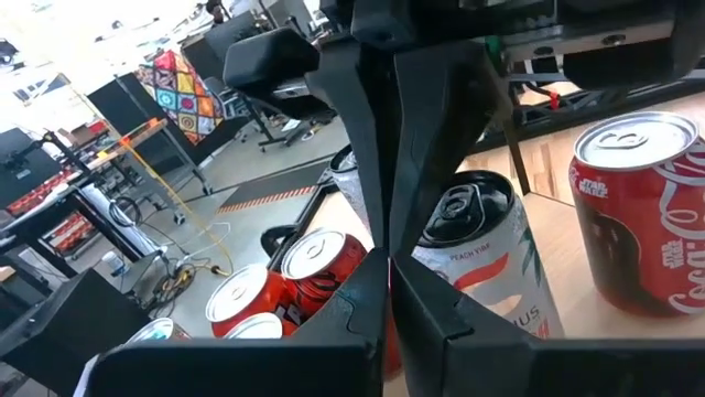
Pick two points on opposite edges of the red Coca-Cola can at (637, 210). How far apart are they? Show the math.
True span ≈ 12.8 cm
Edge pixels: (637, 113), (637, 313)
Span in pixels = 313 - 113 = 200 px
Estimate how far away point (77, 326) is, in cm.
192.7
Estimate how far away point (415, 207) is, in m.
0.134
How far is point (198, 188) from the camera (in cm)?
448.0
